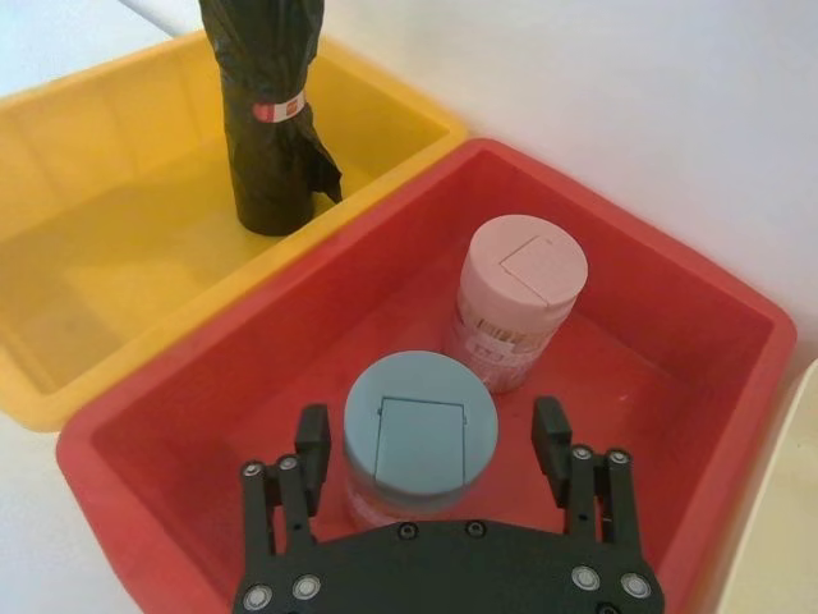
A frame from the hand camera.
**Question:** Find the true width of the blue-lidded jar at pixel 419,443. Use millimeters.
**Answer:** 48

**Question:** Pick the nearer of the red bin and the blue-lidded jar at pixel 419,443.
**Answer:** blue-lidded jar

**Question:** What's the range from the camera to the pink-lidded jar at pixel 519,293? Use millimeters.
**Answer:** 196

